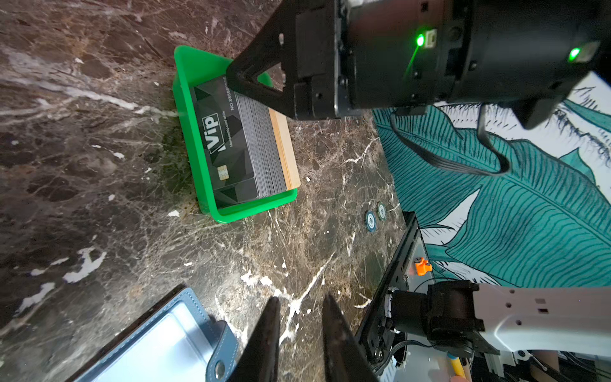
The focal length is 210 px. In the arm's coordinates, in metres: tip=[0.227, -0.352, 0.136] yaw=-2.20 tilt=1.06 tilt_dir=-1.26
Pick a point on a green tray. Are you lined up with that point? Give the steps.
Green tray: pixel (200, 65)
Where the gripper would land if lowered vertically: (190, 288)
Error right in the image ~ -0.029 m (as if seen from straight overhead; perspective puts the point's pixel right of the landing spot)
Error up in the image ~ 0.163 m
Image right, in the arm's axes = (cos(yaw), sin(yaw)) = (cos(-2.20), sin(-2.20)) = (-0.589, -0.808)
Image up, in the arm's axes = (-sin(yaw), cos(yaw)) = (0.808, -0.589)
Move = error right * image right + error up * image up = -0.029 * (-0.589, -0.808) + 0.163 * (0.808, -0.589) = (0.149, -0.073) m
Goal = tip + move = (0.227, -0.352) + (0.149, -0.073) = (0.376, -0.425) m
Length of the move = sqrt(0.149**2 + (-0.073)**2) = 0.166 m
Lined up (within 0.02 m)? 0.166 >= 0.02, so no
